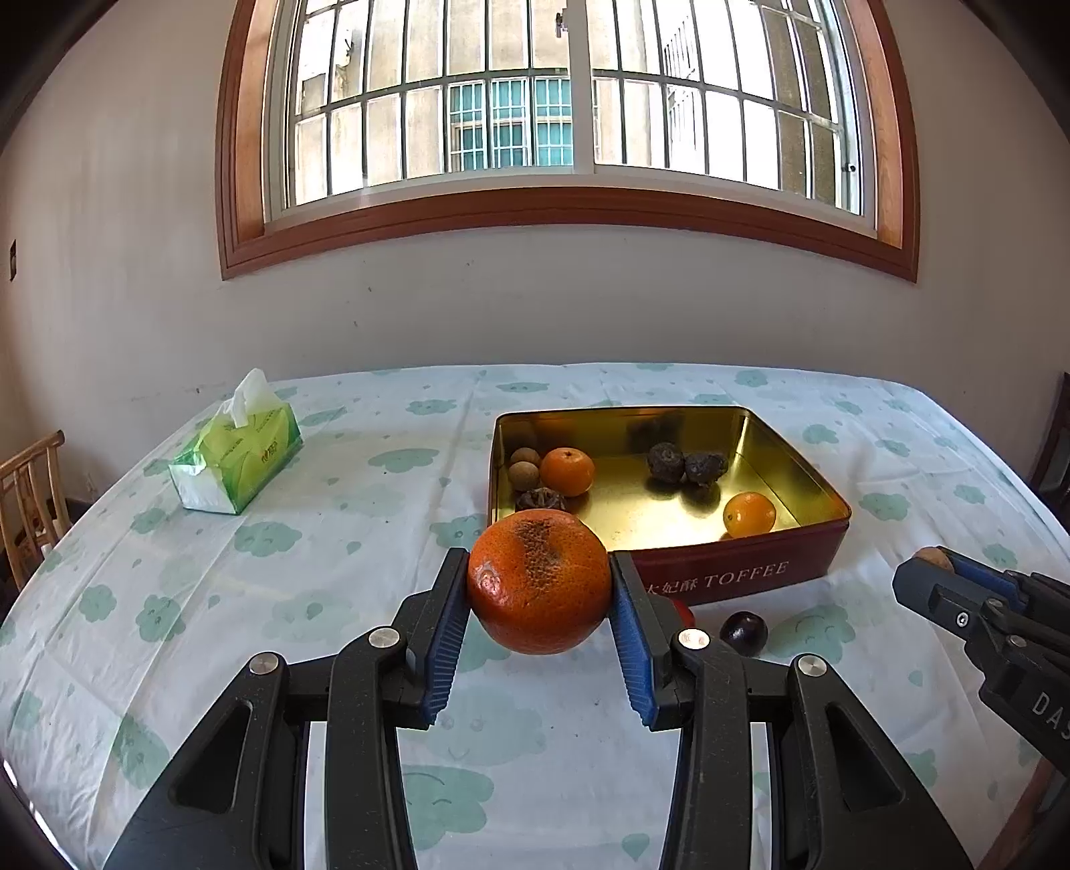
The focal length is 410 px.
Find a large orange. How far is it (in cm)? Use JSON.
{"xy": [540, 584], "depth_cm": 9.9}
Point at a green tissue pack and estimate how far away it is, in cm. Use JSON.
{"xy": [251, 436], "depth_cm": 33.3}
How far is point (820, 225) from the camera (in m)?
0.569
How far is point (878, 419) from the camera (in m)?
0.453
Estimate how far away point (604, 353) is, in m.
0.730
